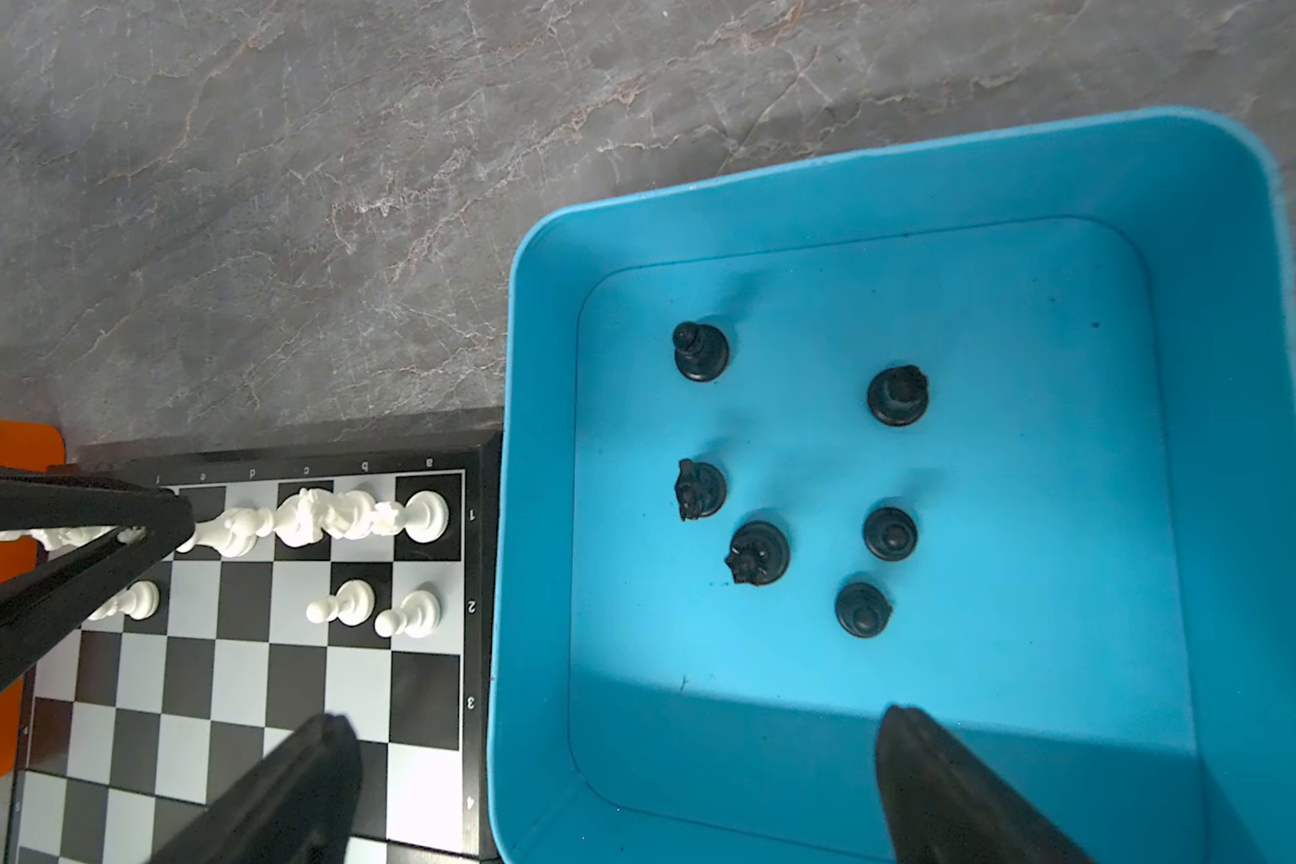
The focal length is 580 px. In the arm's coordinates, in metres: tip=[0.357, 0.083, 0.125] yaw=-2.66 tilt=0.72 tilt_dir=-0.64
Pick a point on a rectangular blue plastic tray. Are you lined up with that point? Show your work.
Rectangular blue plastic tray: at (1061, 262)
Spot straight below the gripper: (725, 620)
Offset right in the image ≈ 0.107 m
Offset up in the image ≈ 0.103 m
Image right, in the arm's axes = (cos(yaw), sin(yaw)) = (cos(-2.66), sin(-2.66)) = (-0.886, -0.463)
Image up, in the arm's axes = (-sin(yaw), cos(yaw)) = (0.463, -0.886)
Move = offset right * image right + offset up * image up = 0.107 * (-0.886, -0.463) + 0.103 * (0.463, -0.886) = (-0.047, -0.141) m
New position = tip + move = (0.357, 0.083) + (-0.047, -0.141) = (0.310, -0.058) m
Distance to move = sqrt((-0.047)^2 + (-0.141)^2) = 0.149 m
Lined up (within 0.02 m)? 0.149 >= 0.02, so no
